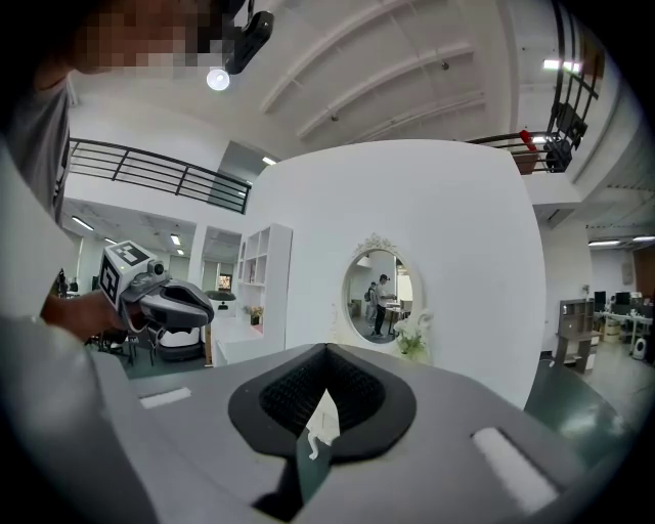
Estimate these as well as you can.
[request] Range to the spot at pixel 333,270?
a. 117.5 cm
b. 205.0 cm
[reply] a. 117.5 cm
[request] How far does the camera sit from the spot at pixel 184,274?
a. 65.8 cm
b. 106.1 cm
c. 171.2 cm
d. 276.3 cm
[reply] d. 276.3 cm
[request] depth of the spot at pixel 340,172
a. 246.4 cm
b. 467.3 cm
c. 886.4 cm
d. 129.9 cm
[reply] d. 129.9 cm
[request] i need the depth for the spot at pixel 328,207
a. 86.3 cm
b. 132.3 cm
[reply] b. 132.3 cm
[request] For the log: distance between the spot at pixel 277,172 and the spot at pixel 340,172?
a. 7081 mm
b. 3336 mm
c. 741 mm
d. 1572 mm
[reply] d. 1572 mm
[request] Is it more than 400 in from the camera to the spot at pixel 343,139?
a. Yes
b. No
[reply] b. No
